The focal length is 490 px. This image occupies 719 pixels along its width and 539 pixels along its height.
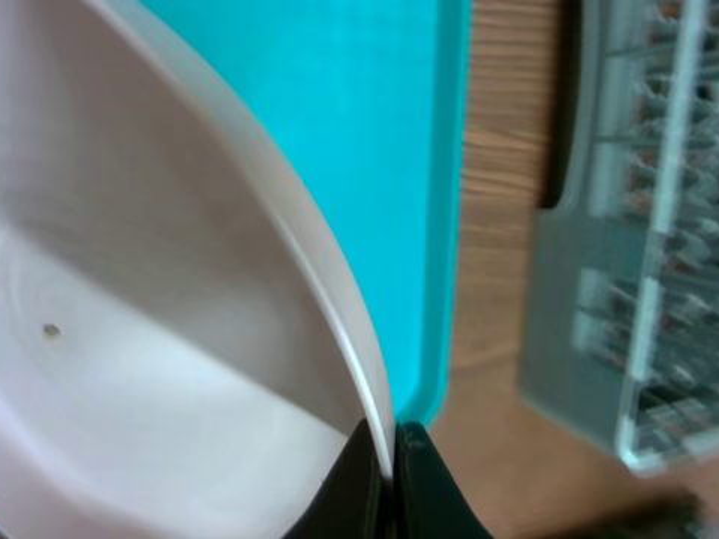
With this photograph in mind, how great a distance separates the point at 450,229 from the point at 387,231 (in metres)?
0.045

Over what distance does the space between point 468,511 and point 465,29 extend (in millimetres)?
306

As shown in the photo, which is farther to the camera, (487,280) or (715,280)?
(715,280)

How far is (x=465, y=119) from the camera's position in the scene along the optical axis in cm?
31.7

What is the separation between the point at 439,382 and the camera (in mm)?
351

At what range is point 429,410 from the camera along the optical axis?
354mm

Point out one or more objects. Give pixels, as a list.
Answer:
- plate [135, 300]

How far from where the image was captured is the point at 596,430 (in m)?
0.325

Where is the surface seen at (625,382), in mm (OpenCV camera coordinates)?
(172, 73, 302)

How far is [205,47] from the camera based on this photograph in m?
0.264

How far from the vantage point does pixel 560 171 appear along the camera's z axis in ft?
1.153

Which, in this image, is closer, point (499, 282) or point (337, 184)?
point (337, 184)

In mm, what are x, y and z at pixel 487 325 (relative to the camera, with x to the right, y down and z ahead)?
(97, 42, 361)

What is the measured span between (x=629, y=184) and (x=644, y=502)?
1.164ft

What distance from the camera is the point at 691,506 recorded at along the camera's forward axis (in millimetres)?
488

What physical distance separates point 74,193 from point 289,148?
0.623 ft

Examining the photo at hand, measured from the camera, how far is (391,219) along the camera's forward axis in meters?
0.318

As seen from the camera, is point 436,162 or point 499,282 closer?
point 436,162
